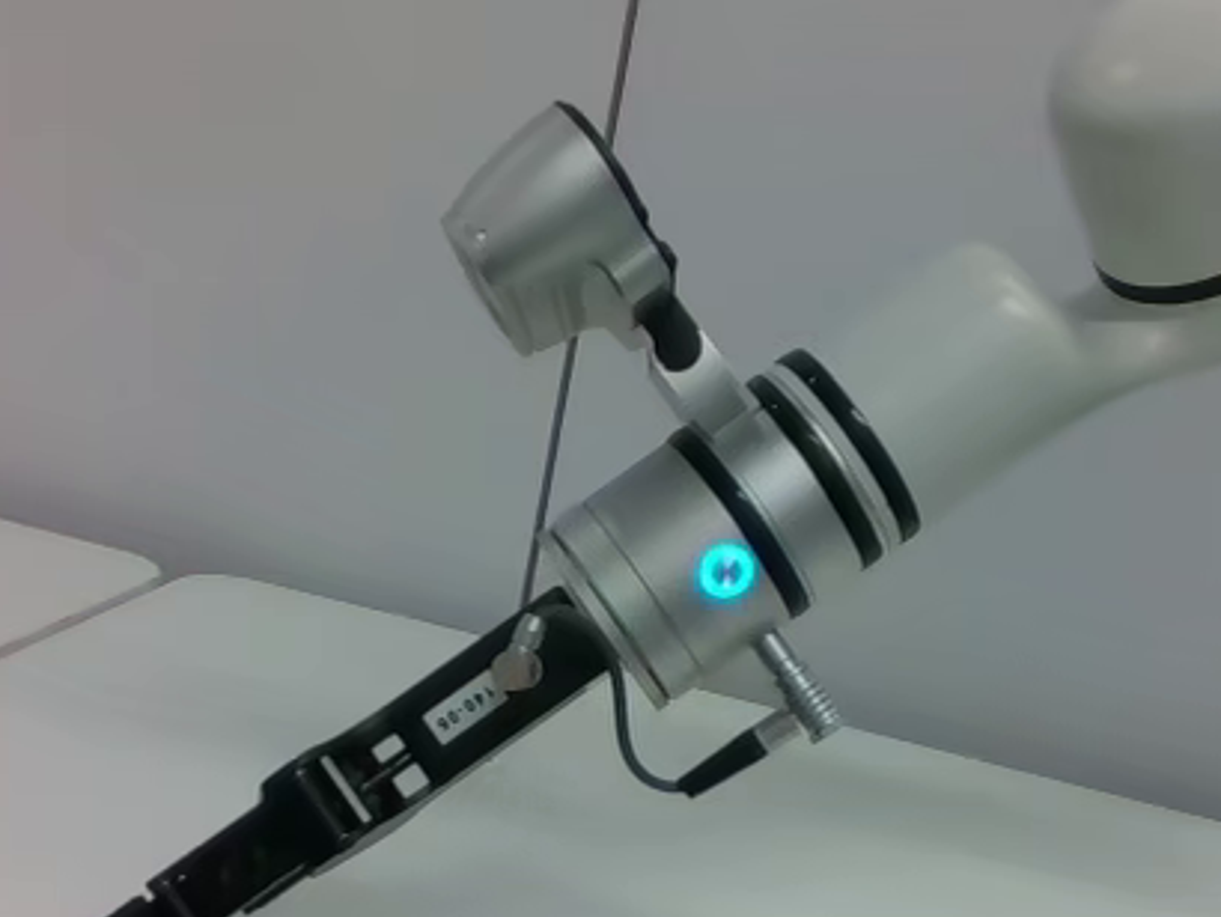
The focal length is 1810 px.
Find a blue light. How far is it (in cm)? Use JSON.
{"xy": [731, 570], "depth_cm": 43.7}
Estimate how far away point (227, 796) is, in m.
0.634
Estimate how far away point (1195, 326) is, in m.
0.443
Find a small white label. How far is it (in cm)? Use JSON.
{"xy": [477, 698], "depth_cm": 47.1}
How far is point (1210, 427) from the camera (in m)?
0.812
